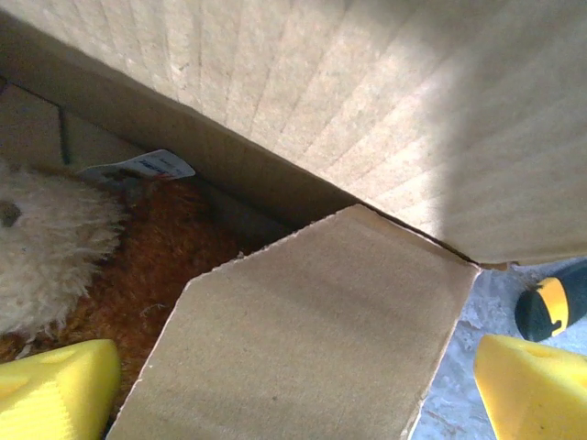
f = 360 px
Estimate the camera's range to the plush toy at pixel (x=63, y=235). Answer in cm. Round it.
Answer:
Roughly 14 cm.
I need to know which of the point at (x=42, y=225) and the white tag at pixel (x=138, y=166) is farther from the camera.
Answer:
The farther one is the white tag at pixel (x=138, y=166).
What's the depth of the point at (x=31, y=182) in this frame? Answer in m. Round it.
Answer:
The camera is 0.14 m from the point at (x=31, y=182).
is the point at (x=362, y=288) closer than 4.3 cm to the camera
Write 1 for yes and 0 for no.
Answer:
0
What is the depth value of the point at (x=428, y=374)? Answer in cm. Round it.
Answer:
9 cm.
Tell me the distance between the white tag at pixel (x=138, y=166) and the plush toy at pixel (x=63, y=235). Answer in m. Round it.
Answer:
About 0.06 m.
